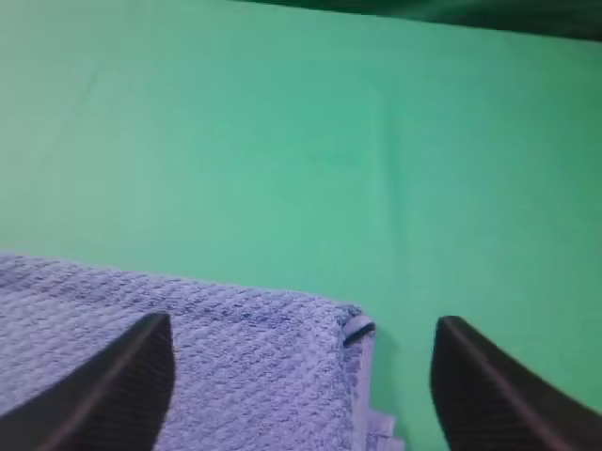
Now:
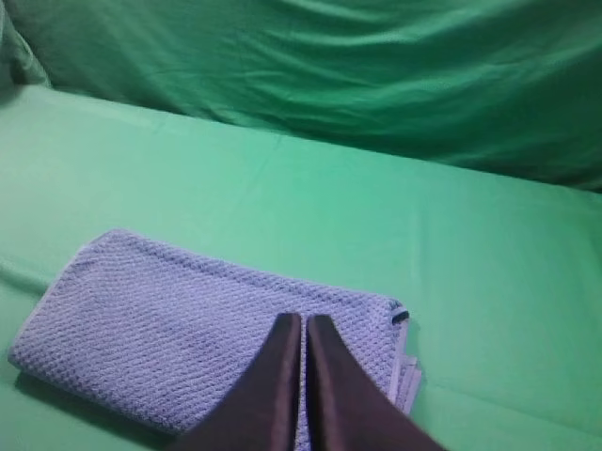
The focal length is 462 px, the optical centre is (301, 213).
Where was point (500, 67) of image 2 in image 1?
out of view
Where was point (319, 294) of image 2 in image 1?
[207, 308]
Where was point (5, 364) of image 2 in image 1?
out of view
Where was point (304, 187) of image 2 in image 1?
[185, 89]
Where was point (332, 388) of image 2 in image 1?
on the gripper
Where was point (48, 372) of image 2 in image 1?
out of view
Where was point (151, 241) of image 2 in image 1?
out of view
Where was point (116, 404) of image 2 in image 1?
out of view
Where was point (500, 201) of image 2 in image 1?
[514, 84]
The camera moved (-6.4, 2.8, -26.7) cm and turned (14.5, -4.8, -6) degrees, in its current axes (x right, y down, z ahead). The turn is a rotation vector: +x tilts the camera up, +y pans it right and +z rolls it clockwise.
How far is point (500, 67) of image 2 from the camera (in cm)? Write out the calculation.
Same point in image 1: out of view, so can't triangulate
Depth ≈ 61.5 cm
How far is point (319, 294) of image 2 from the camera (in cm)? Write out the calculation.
Same point in image 1: (207, 308)
Lens distortion: small
With the camera's turn undone = (207, 308) rotated by (-14.5, 4.8, 6) degrees = (224, 427)
Shift in y = 427 − 294 = 133 px
Pixels from centre = 427 − 213 = 214 px
Depth = (focal length × move down − pixels from centre × move ahead) ÷ shift = (462 × 2.8 − 214 × (-26.7)) ÷ 133 = (1293.6 − (-5713.8)) ÷ 133 = 7007.4 ÷ 133 = 52.7 cm
